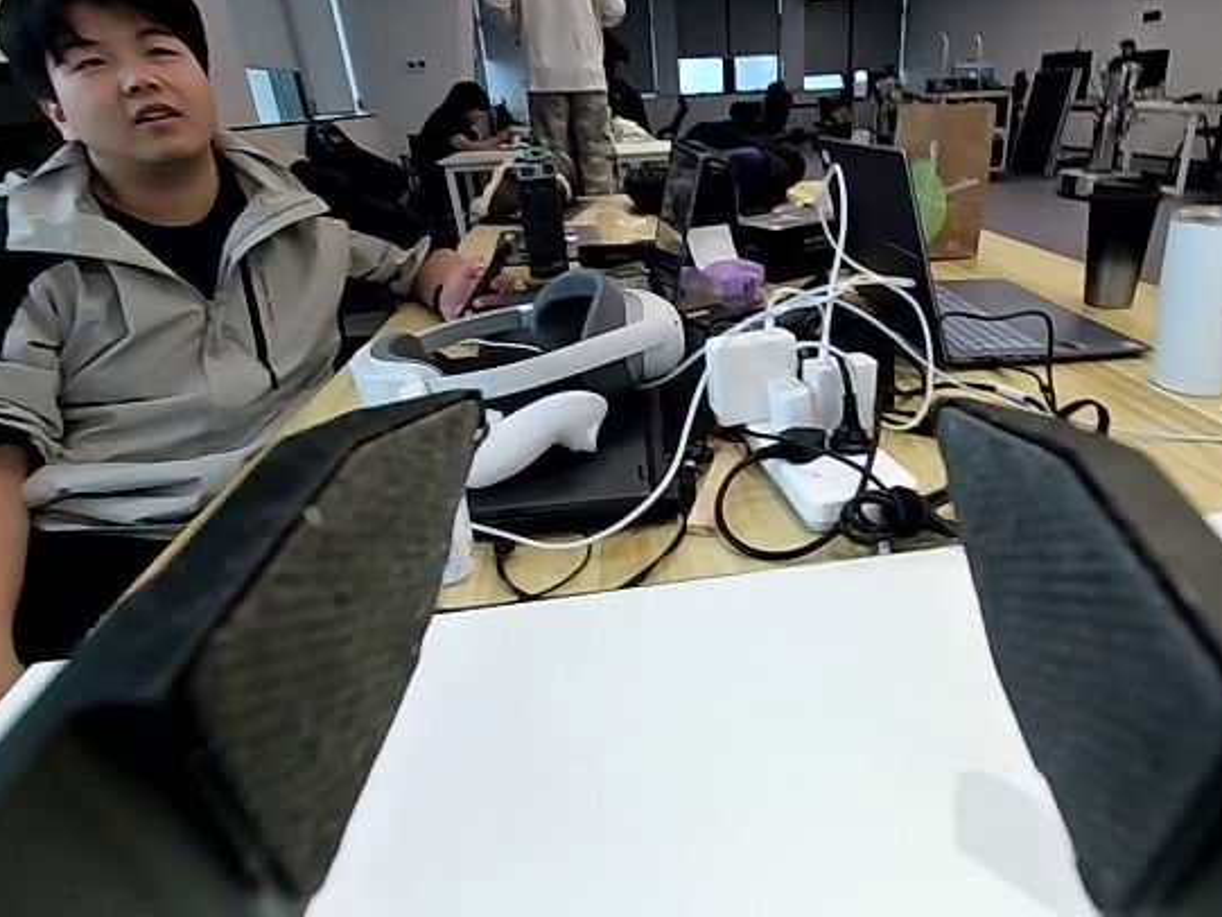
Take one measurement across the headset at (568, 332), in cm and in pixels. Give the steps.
Real span ≈ 31.3 cm
Edge pixels: (377, 340), (684, 328)
Span in the image = √((684 - 377)² + (340 - 328)²) = 307 px
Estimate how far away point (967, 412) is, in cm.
9.0
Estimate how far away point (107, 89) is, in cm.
72.7
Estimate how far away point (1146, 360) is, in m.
0.792
